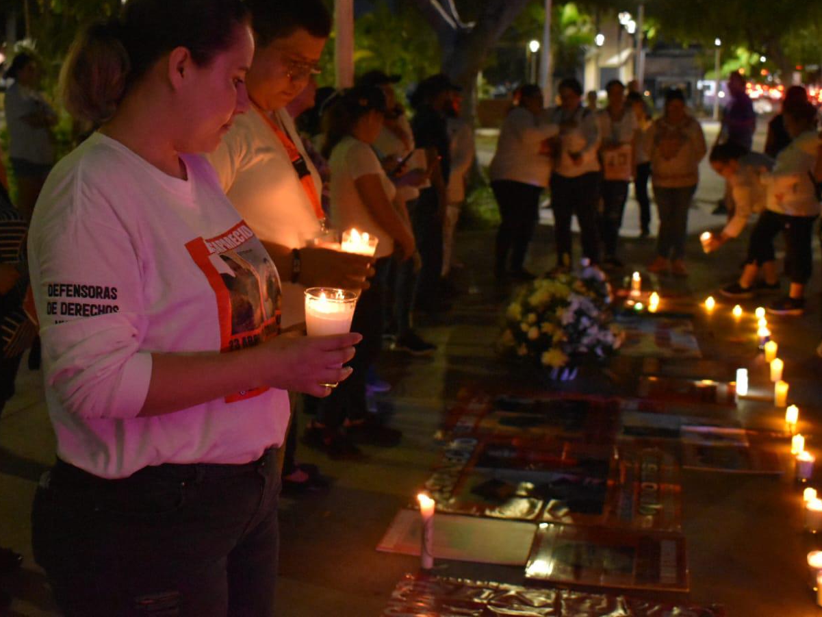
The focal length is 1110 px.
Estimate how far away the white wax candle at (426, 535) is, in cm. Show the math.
Endpoints: (425, 491), (430, 570)
Physical size ≈ 31.7 cm
Size in the image = √((430 − 425)² + (570 − 491)²) = 79 px
Distance from the camera = focal length × physical size ÷ size in the image = 1110 × 31.7 ÷ 79 = 445.4 cm
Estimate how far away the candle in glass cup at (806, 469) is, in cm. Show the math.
Endpoints: (806, 450), (802, 483)
Physical size ≈ 16.4 cm
Size in the image = √((806 − 802)² + (483 − 450)²) = 33 px
Distance from the camera = focal length × physical size ÷ size in the image = 1110 × 16.4 ÷ 33 = 551.6 cm
